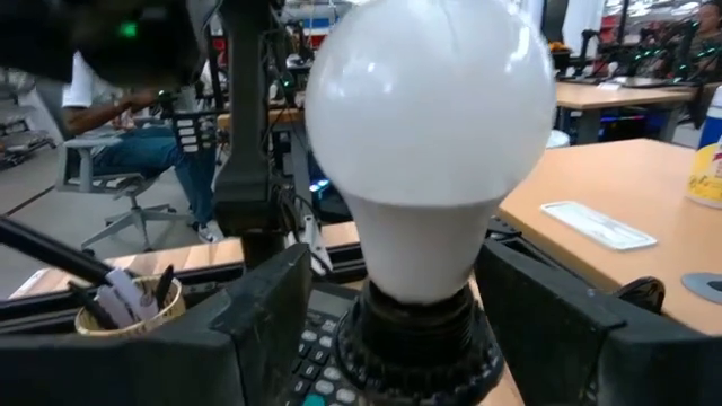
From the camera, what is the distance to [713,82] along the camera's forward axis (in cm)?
243.2

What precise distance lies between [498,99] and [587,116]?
2712 millimetres

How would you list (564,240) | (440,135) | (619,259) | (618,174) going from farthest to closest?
(618,174)
(564,240)
(619,259)
(440,135)

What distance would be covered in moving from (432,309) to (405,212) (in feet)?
0.12

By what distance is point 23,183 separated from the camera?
3.32 m

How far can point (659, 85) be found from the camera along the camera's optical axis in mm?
2430

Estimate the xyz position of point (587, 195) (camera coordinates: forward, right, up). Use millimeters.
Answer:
(735, 463, 7)

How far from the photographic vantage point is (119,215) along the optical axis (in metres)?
2.48

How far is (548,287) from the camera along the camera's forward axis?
74 millimetres

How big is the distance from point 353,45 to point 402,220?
38 mm

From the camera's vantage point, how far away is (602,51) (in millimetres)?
3202

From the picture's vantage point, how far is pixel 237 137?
0.43 m

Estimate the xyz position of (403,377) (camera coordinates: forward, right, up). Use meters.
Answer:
(0.099, 0.012, -0.049)

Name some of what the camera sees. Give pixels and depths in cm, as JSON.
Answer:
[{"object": "socket", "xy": [417, 337], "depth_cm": 9.8}, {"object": "bulb", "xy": [429, 147], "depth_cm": 7.1}]

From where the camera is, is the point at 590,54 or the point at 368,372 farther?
the point at 590,54

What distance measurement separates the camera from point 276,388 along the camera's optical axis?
0.249 ft

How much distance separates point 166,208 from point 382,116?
2.77 m

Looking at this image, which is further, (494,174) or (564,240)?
(564,240)
